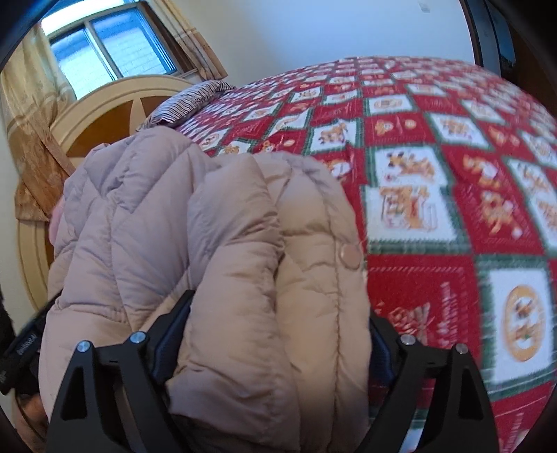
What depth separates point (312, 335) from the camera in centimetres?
8.4

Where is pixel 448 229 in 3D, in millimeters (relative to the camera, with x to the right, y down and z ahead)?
(133, -8, 120)

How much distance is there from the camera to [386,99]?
0.288m

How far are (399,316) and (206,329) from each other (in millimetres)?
105

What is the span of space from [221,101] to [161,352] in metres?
1.221

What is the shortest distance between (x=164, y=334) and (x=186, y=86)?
180.7 cm

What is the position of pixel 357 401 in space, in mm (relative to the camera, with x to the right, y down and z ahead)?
(38, 69, 68)

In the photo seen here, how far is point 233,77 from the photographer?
4.973 feet

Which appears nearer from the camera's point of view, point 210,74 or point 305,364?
point 305,364

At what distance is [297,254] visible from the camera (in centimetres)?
10.9

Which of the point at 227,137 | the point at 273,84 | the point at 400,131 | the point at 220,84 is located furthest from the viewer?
the point at 220,84

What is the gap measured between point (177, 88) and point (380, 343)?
177.7cm

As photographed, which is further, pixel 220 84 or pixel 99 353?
pixel 220 84

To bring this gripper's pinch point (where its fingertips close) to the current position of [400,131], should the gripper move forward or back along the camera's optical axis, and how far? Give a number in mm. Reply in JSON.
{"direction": "forward", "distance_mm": 89}

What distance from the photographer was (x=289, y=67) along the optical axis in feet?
4.341

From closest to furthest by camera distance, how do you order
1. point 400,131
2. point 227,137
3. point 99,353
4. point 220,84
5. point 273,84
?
point 99,353, point 400,131, point 227,137, point 273,84, point 220,84

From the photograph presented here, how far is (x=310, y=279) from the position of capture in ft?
0.328

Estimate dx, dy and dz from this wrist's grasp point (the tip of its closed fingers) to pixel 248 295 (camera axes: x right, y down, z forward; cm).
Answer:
(-0.9, -1.5, -4.6)

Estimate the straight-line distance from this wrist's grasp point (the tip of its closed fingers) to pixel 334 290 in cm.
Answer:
4.6

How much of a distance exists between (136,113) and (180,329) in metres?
1.501

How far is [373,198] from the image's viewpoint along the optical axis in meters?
0.172

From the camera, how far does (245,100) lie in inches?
27.72

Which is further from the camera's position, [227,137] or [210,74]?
[210,74]

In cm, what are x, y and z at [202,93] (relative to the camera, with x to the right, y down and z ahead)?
(-40.8, -88.7, 105.7)

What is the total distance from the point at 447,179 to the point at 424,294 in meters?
0.120

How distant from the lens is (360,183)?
0.190 metres

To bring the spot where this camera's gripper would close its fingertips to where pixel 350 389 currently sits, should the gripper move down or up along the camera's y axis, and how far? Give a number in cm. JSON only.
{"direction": "down", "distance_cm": 2.6}
